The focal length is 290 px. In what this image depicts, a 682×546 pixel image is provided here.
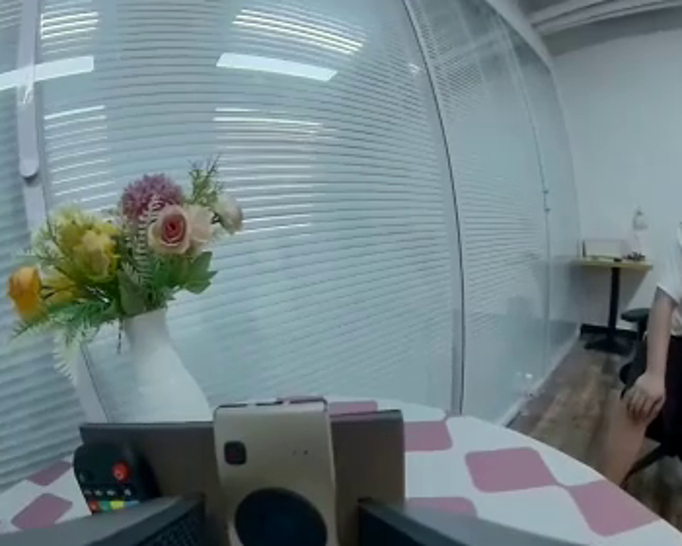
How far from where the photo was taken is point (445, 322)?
96.3cm

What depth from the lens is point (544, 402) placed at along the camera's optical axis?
5.188 ft

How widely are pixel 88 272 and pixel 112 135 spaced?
329 millimetres

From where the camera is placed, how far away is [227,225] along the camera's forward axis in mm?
341

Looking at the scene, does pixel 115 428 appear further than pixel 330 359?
No

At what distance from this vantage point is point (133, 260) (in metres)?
0.243

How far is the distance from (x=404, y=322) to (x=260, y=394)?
0.456 m

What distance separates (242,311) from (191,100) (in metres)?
0.420

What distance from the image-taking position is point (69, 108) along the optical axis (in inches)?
14.39

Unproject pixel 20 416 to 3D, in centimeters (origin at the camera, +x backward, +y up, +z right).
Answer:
(-26.8, -20.3, -52.4)

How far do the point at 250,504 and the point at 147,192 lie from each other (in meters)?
0.288

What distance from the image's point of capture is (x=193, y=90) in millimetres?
507

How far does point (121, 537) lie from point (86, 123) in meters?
0.604

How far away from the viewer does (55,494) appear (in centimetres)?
19.5

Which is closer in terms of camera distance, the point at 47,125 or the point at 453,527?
the point at 453,527

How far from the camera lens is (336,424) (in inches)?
4.02

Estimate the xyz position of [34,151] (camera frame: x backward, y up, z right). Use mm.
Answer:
(-320, 234, -460)

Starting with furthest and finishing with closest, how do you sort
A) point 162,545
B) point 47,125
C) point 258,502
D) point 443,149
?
point 443,149 > point 47,125 > point 258,502 > point 162,545

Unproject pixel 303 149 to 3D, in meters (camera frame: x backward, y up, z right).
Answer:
(-0.649, 0.273, -0.075)

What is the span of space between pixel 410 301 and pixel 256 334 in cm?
46.6

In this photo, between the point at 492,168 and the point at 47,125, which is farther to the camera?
the point at 492,168

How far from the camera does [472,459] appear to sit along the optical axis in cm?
26.7

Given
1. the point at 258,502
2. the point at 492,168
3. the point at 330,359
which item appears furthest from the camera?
the point at 492,168
